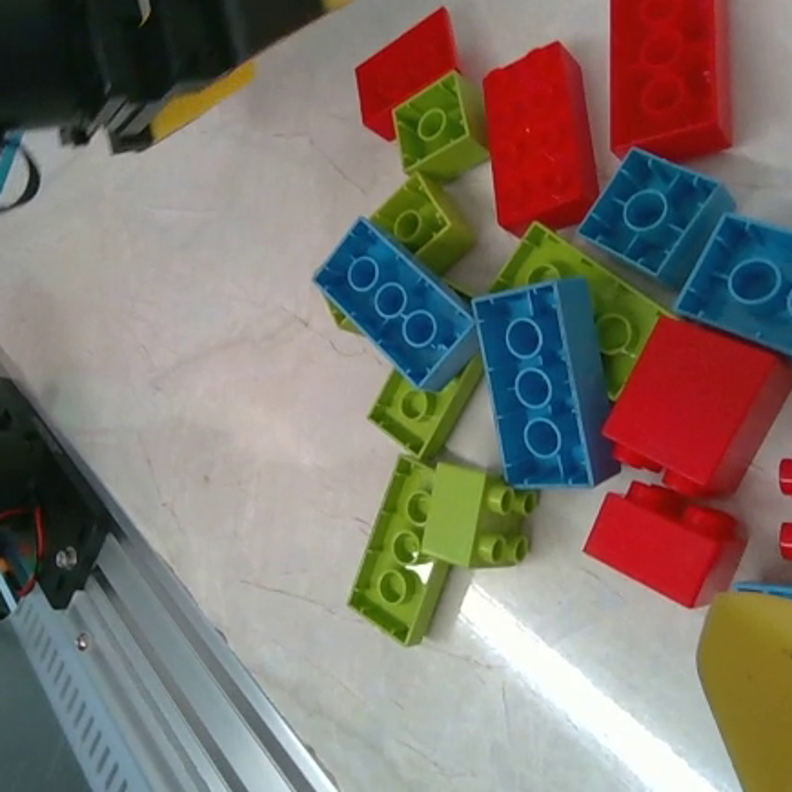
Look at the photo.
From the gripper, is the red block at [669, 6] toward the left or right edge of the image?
right
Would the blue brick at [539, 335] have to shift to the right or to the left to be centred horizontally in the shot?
left
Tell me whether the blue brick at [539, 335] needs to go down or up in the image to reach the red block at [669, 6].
up
